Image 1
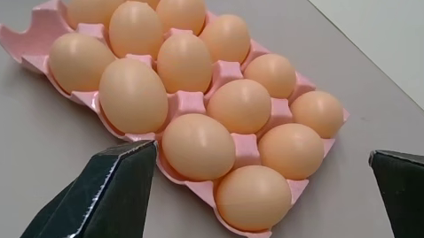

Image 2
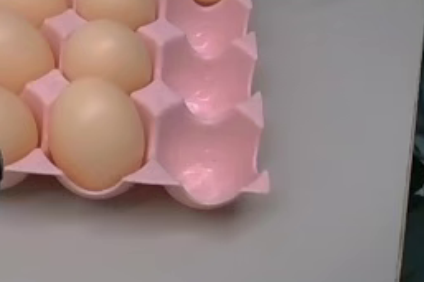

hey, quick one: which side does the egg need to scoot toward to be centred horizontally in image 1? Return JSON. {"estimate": "right"}
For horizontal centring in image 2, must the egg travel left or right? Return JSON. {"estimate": "right"}
